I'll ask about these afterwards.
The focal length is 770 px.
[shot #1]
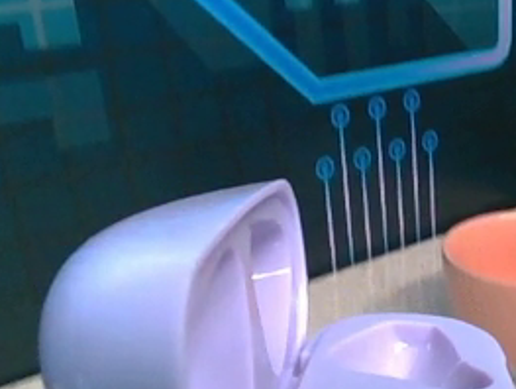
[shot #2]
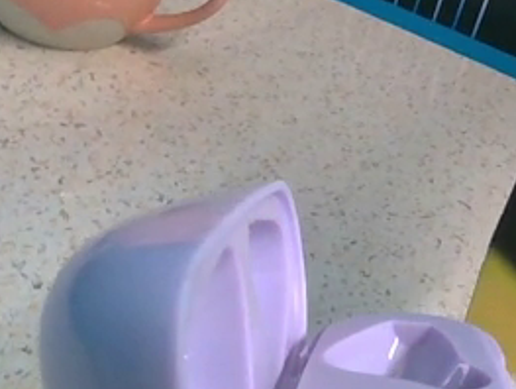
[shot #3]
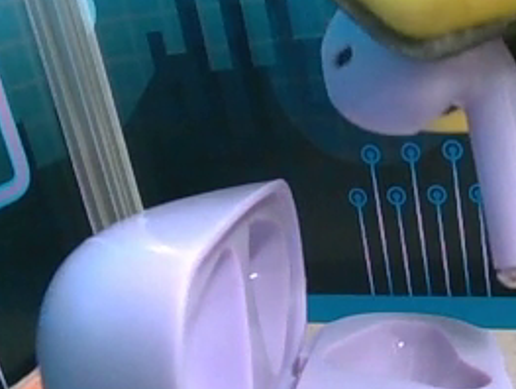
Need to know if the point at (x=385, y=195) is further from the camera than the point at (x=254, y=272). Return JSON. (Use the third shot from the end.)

{"estimate": true}

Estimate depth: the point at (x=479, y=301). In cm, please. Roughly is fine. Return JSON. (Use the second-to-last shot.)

{"estimate_cm": 15}

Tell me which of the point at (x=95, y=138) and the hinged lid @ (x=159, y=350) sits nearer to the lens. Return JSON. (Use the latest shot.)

{"estimate": "hinged lid @ (x=159, y=350)"}

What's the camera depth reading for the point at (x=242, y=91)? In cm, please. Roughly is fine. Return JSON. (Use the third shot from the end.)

{"estimate_cm": 57}

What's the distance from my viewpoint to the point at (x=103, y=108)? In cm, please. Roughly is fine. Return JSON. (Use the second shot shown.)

{"estimate_cm": 40}

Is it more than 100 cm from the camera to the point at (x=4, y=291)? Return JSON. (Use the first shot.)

{"estimate": false}

